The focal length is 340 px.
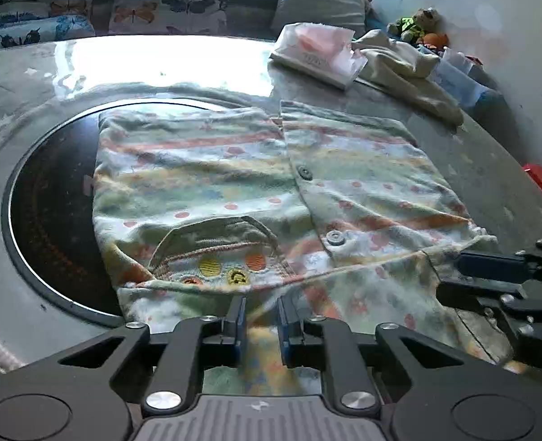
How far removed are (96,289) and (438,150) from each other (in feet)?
1.375

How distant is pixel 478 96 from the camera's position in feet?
4.242

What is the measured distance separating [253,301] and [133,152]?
157mm

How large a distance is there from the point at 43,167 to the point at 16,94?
0.492ft

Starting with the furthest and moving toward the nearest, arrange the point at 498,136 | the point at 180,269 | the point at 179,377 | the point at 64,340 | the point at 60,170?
1. the point at 498,136
2. the point at 60,170
3. the point at 180,269
4. the point at 64,340
5. the point at 179,377

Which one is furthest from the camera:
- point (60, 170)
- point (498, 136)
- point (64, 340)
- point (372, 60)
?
point (498, 136)

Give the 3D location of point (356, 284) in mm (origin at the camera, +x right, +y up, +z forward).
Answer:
(48, -35, 179)

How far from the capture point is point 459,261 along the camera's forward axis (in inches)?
8.35

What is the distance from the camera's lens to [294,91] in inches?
15.69

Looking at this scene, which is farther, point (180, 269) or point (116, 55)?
point (116, 55)

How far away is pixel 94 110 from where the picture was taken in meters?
0.276

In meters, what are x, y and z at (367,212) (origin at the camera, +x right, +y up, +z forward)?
(0.075, 0.006, 0.253)

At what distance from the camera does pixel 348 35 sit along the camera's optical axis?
1.316 feet

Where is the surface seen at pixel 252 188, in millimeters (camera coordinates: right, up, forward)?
(-14, 24, 252)

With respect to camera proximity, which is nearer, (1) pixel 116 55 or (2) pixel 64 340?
(2) pixel 64 340

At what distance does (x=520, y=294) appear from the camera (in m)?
0.144

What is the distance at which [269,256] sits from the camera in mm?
208

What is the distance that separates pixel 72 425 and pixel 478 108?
1.792 meters

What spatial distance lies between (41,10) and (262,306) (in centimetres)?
172.6

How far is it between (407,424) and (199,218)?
0.179m

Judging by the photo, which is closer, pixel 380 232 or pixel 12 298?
pixel 12 298

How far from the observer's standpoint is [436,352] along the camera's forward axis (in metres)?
0.075

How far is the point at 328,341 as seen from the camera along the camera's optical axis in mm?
88
